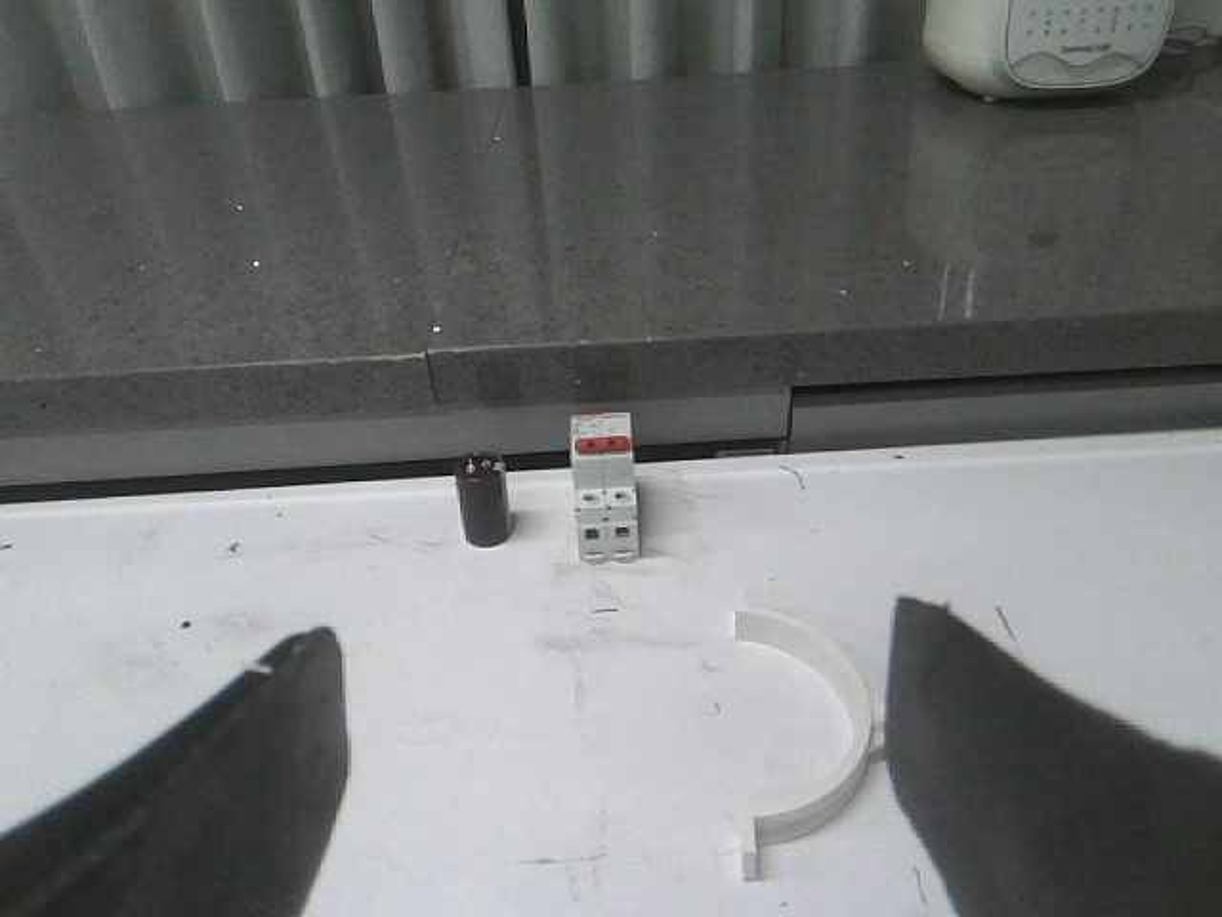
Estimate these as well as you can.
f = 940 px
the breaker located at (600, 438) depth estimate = 52.3 centimeters
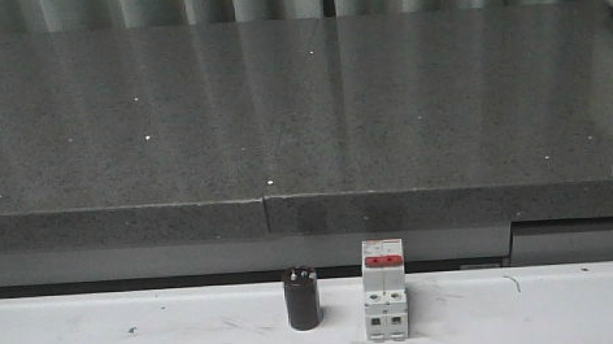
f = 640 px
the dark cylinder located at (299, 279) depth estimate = 53.8 centimeters
